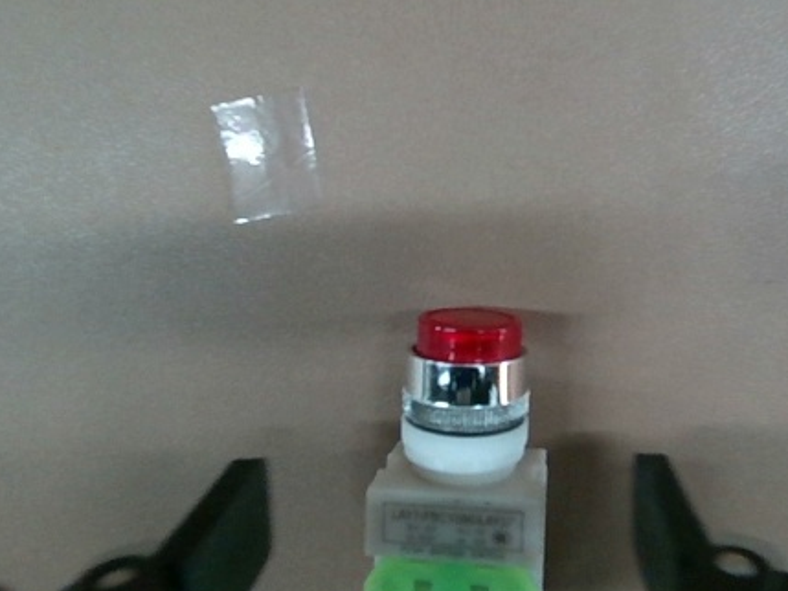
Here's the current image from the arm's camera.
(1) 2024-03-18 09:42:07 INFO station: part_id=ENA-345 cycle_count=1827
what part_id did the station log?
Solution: ENA-345
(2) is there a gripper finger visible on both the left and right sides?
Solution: Yes, there's a dark finger on each side.
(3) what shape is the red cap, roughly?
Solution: a short, round cylinder
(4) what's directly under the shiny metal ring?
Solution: a white round collar
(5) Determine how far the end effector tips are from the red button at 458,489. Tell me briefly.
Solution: It measures 0.7 in.
